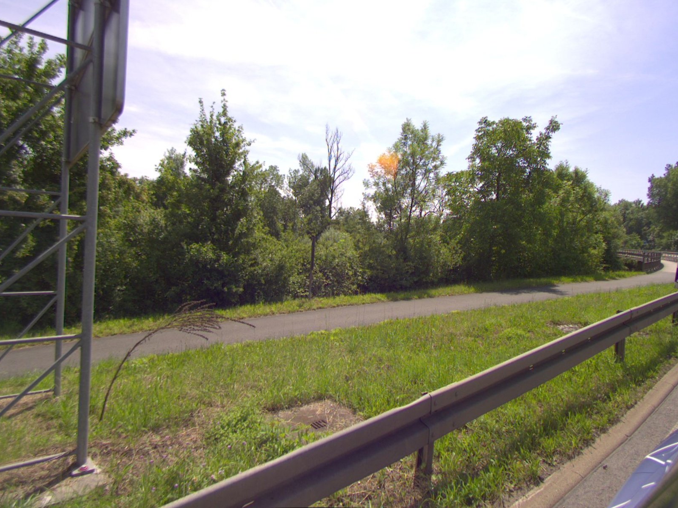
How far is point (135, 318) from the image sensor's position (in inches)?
360

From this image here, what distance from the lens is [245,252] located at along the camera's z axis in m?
12.2

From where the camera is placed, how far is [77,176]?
9.95 m

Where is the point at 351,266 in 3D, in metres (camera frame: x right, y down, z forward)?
(0.39, 0.41, 14.21)

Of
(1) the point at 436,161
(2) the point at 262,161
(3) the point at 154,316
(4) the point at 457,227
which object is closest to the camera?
(3) the point at 154,316

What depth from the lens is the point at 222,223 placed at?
477 inches

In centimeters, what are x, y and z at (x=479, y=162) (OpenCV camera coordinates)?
(656, -414, 1999)

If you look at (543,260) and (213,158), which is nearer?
(213,158)

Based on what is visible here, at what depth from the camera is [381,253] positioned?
15851mm

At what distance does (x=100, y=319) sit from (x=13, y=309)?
187cm

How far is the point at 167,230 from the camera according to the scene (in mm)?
10476

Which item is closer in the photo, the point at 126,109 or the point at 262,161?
the point at 126,109

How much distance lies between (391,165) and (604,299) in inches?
331

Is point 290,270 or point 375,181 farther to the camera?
point 375,181

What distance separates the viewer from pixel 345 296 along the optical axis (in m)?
12.6

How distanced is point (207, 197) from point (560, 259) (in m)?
16.9

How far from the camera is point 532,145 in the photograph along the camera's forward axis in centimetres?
1760

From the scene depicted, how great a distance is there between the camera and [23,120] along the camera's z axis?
2261mm

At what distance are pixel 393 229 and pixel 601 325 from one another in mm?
8864

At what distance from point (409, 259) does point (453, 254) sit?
1.89 metres

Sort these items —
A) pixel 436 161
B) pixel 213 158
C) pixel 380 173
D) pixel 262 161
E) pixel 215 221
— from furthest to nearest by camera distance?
pixel 380 173
pixel 436 161
pixel 262 161
pixel 213 158
pixel 215 221

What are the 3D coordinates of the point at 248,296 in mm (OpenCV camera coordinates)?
(-2561, 1151, 11856)

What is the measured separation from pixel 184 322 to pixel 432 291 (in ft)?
26.9
